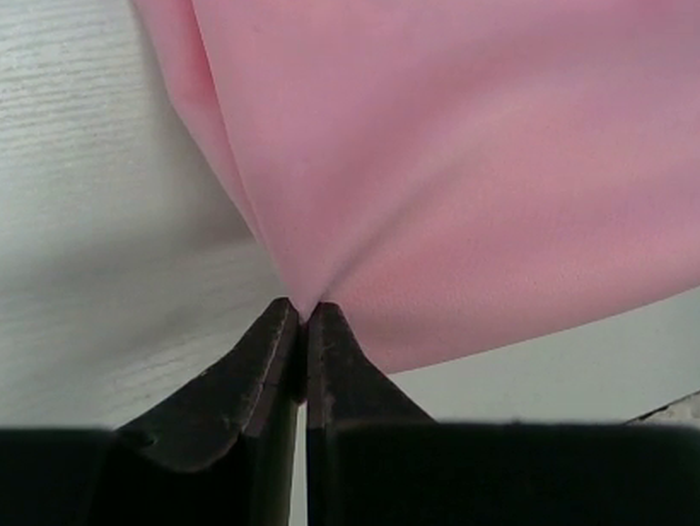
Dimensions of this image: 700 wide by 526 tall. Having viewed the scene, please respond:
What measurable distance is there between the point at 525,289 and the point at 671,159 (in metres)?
0.065

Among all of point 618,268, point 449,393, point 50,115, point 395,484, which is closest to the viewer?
point 395,484

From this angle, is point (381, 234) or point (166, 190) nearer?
point (381, 234)

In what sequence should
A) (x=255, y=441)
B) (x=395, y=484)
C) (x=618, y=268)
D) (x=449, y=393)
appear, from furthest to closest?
(x=449, y=393)
(x=618, y=268)
(x=255, y=441)
(x=395, y=484)

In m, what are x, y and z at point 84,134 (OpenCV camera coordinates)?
(-0.088, -0.043, 0.216)

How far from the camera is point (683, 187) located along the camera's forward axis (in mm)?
200

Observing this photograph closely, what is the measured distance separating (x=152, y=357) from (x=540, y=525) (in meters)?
0.217

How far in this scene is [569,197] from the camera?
18.8cm

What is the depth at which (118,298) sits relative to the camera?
0.744 ft

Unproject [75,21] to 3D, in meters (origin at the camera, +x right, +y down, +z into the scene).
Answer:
(-0.089, -0.079, 0.211)

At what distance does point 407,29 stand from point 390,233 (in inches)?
4.20

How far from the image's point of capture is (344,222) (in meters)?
0.160

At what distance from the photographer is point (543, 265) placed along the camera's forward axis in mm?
182

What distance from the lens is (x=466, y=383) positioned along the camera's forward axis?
28.6cm

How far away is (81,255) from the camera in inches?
8.68

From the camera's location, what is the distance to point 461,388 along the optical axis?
0.936 ft

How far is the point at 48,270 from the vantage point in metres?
0.217

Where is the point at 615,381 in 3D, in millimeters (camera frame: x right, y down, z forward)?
(125, 56, 319)

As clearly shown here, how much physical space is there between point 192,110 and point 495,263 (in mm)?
114

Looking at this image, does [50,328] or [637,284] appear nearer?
[637,284]

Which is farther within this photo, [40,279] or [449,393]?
[449,393]

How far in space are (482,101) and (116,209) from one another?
0.125 m

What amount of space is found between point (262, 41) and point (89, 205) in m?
0.079
